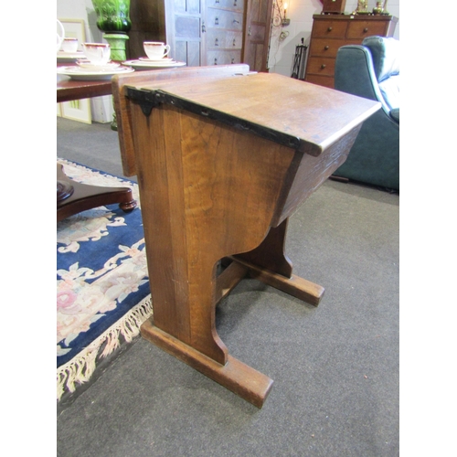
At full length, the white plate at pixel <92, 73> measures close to 222 mm.
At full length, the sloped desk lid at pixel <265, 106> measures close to 545 mm.
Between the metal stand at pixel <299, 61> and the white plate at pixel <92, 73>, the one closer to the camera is the white plate.
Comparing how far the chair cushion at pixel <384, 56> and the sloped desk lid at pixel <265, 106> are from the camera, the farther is the chair cushion.
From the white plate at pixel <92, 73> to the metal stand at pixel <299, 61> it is 3804 mm.
